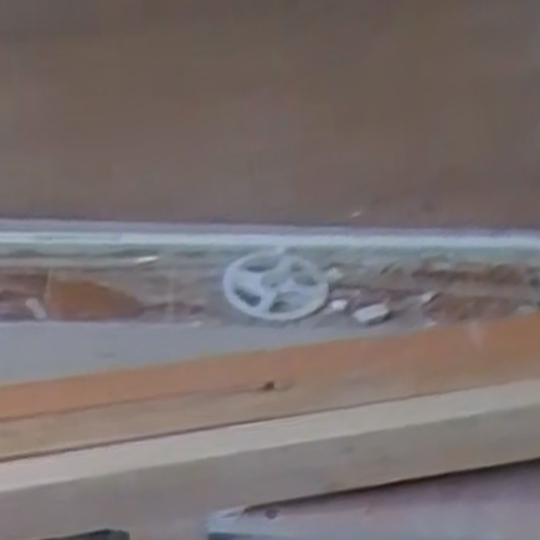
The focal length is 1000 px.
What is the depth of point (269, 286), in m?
1.22
